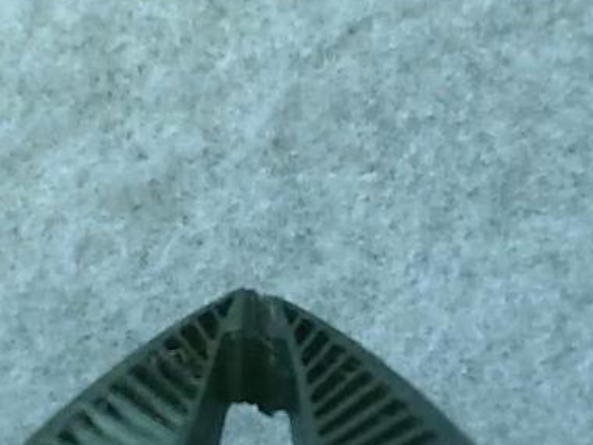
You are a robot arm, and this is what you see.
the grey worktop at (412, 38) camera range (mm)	146
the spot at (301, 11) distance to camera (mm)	150
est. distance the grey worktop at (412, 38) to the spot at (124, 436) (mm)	97
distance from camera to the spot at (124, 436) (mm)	92
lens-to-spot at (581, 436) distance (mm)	130
